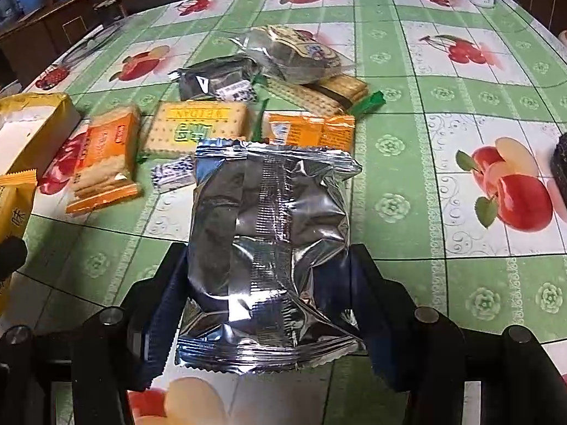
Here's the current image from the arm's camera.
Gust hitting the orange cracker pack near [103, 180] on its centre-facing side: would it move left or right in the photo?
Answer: Left.
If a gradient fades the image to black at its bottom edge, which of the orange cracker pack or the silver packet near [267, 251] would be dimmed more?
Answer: The silver packet.
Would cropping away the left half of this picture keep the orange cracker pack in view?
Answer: No.
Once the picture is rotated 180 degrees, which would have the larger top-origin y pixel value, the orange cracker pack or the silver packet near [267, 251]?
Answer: The orange cracker pack.
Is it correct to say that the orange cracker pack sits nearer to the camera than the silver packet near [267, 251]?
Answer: No.
